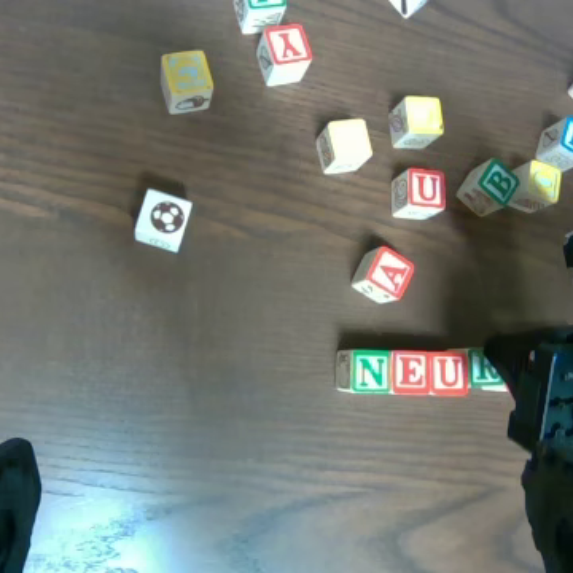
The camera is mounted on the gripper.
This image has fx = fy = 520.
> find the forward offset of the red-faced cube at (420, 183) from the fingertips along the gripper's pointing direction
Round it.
About 12 in.
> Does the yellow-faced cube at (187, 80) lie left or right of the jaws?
Left.
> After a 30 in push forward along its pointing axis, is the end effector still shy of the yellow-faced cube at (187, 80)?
No.
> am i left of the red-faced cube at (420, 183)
Yes.
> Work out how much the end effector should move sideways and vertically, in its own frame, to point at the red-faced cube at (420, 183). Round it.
Right 4 in, then down 1 in.
